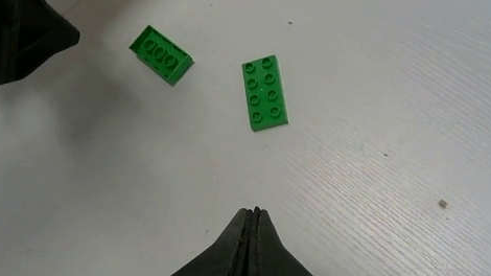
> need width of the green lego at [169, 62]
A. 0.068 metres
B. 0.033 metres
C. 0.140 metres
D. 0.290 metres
B
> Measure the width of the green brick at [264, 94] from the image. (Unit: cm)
3.1 centimetres
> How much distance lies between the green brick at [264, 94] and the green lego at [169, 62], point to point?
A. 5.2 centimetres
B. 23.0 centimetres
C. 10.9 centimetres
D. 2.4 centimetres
C
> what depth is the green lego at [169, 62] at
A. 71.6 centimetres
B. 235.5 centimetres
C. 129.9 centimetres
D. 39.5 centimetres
D
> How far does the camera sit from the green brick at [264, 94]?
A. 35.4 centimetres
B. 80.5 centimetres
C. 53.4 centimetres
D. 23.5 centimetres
A
